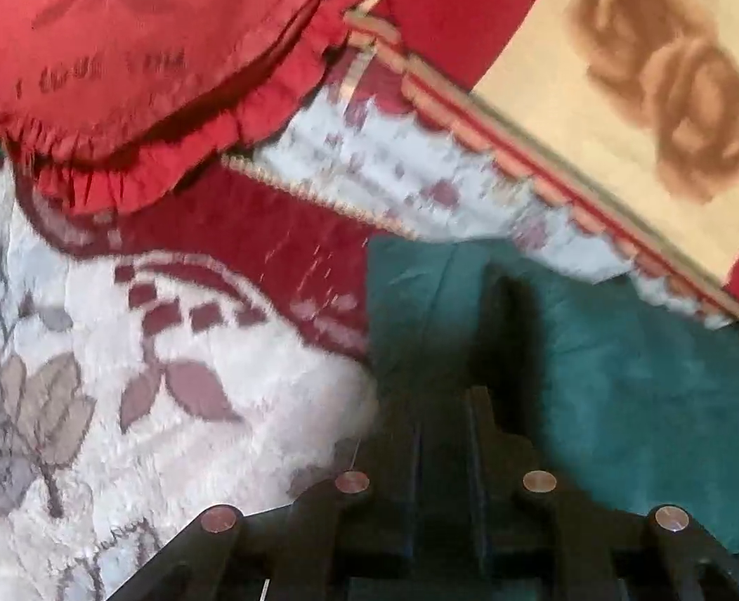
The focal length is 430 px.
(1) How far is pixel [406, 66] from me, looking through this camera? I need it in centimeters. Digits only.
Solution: 29.0
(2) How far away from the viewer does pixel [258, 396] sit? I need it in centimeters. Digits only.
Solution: 22.7
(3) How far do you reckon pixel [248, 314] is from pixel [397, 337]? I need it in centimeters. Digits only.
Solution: 10.8
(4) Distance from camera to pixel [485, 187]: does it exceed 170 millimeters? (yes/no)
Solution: Yes
